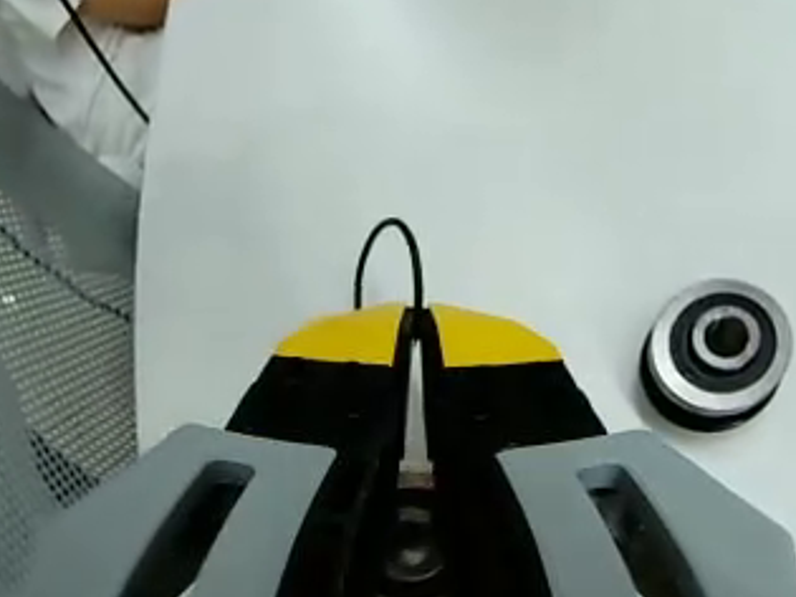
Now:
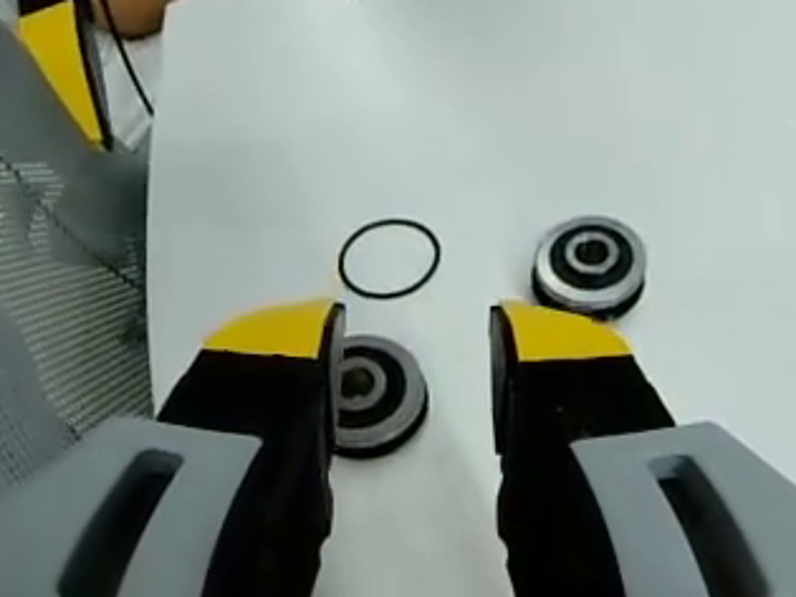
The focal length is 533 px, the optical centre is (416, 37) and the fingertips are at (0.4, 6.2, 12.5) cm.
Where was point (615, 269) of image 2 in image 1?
[755, 362]
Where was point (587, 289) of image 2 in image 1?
[718, 392]
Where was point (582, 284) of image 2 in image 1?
[713, 385]
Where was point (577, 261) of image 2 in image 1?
[708, 351]
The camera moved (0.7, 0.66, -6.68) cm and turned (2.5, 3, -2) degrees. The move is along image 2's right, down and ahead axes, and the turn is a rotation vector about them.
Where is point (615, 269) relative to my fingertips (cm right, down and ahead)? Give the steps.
Same point in image 1: (755, 362)
Lens distortion: too large to triangulate
Depth ~ 16.6 cm
Right of the camera ~ 7.0 cm
Down from the camera ~ 8.2 cm
Offset = (right, down, depth) - fingertips = (7.0, 8.2, 16.6) - (0.4, 6.2, 12.5) = (6.6, 2.0, 4.1) cm
Would closing now pinch that exact spot? no
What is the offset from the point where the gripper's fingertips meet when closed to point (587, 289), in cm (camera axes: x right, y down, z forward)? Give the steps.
Same point in image 1: (718, 392)
Lens distortion: too large to triangulate
Depth ~ 16.2 cm
Right of the camera ~ 5.9 cm
Down from the camera ~ 8.7 cm
Offset = (right, down, depth) - fingertips = (5.9, 8.7, 16.2) - (0.4, 6.2, 12.5) = (5.5, 2.5, 3.7) cm
Would closing now pinch that exact spot? no
